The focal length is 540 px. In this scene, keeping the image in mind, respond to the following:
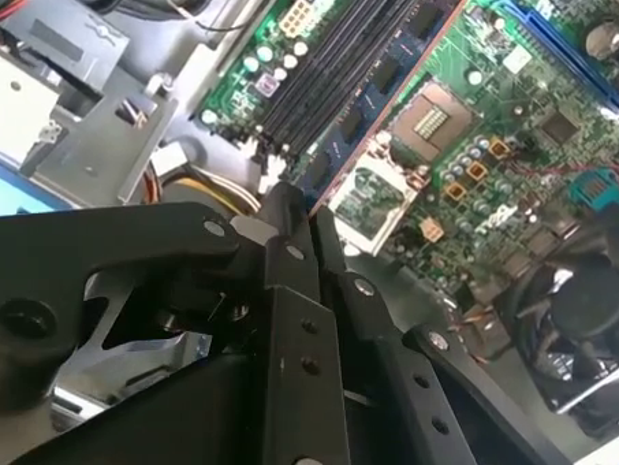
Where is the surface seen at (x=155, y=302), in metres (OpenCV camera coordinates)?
(-0.029, 0.013, 0.098)

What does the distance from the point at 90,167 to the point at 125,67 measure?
0.131 meters

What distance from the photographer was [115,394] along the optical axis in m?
0.255

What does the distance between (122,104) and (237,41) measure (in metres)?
0.078

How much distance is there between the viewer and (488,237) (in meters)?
0.385

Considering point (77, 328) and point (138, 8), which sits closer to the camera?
point (77, 328)

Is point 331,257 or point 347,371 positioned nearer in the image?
point 347,371

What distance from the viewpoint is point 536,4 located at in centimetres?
30.9

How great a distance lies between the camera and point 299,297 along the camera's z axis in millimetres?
97

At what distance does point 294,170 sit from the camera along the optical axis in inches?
13.59

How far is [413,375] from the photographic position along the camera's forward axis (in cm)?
8.9

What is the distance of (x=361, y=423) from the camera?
0.276ft

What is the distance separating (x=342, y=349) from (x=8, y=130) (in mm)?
145

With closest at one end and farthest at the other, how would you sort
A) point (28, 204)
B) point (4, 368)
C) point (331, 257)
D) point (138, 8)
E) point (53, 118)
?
point (4, 368) < point (331, 257) < point (28, 204) < point (53, 118) < point (138, 8)

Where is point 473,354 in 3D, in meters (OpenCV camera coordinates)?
(0.107, 0.080, 0.358)

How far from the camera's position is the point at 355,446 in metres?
0.079

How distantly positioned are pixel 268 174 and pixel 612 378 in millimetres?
219

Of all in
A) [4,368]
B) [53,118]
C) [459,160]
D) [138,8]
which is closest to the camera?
[4,368]

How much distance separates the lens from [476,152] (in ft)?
1.127

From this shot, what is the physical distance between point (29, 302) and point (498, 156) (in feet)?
1.059

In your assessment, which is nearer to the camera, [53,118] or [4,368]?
[4,368]

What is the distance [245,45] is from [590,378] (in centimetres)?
25.2

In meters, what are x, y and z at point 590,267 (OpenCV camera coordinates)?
(0.155, 0.019, 0.306)
